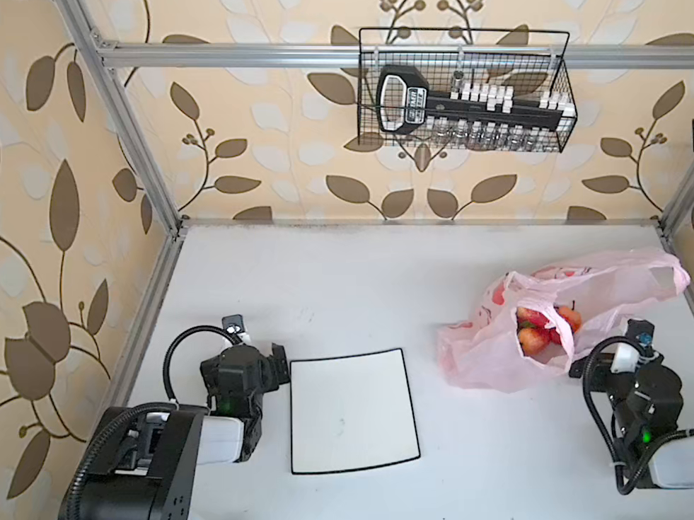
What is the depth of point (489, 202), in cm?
123.0
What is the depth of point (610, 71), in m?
0.978
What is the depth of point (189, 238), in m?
1.211
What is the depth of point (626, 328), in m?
0.801
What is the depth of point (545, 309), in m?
0.632
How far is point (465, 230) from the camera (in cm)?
123.3
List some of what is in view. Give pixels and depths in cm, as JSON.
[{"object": "pink plastic bag", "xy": [541, 315], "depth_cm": 63.3}, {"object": "white square plate black rim", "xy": [342, 418], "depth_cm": 91.2}, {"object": "black test tube rack", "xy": [405, 105], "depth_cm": 86.5}]
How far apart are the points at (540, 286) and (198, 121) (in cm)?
75.0
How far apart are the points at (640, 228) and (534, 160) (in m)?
0.322
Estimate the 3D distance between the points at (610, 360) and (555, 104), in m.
0.417
